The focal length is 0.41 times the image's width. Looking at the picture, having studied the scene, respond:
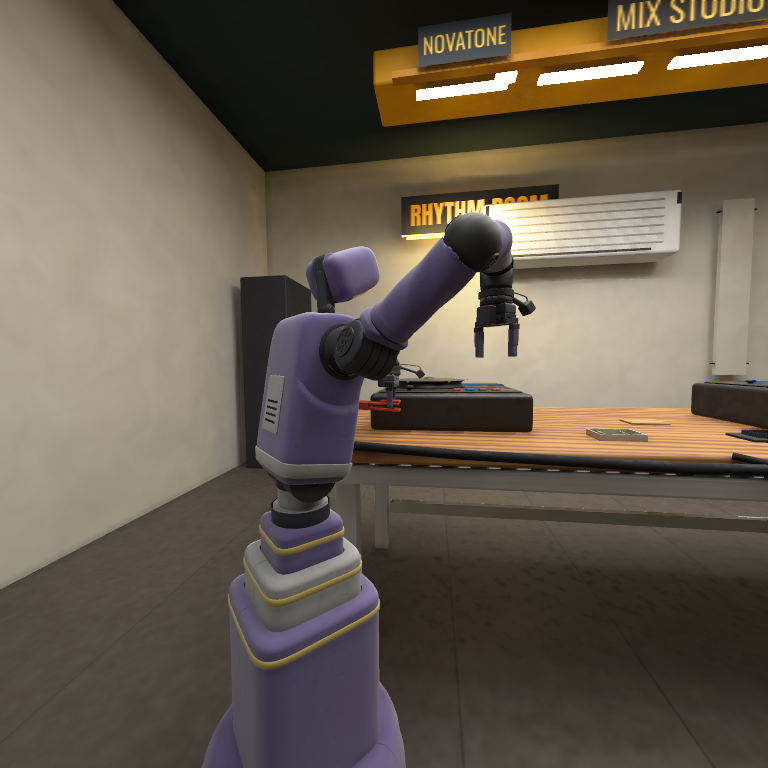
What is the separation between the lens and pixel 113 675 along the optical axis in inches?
42.65

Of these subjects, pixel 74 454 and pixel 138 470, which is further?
pixel 138 470

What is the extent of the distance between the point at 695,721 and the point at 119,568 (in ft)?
7.43

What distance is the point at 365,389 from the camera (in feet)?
12.62

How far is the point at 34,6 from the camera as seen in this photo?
1641 millimetres

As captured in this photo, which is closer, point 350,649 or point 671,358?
point 350,649

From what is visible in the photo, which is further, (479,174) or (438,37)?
(479,174)

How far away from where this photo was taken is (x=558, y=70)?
6.713 ft

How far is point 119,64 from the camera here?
82.05 inches

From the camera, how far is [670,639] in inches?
47.32

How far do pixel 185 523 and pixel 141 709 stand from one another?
50.11 inches

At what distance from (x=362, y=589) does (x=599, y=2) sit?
132.80 inches

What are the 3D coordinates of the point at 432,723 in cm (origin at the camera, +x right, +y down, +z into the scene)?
(13.3, 93.0, 92.9)

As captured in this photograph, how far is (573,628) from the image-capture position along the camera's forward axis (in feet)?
4.12

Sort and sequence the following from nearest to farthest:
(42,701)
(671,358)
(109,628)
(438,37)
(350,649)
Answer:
(350,649) → (42,701) → (109,628) → (438,37) → (671,358)

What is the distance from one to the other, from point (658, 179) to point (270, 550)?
4539mm

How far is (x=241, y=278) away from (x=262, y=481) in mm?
1843

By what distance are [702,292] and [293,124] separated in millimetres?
4199

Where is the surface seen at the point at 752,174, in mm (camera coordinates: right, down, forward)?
(3452, -1963, 3179)

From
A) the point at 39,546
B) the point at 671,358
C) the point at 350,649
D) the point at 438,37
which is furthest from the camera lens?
the point at 671,358

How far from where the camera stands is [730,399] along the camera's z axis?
1274 mm

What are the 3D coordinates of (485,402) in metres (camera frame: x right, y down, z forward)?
(0.338, 0.062, 1.131)

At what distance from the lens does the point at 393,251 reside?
12.165 ft
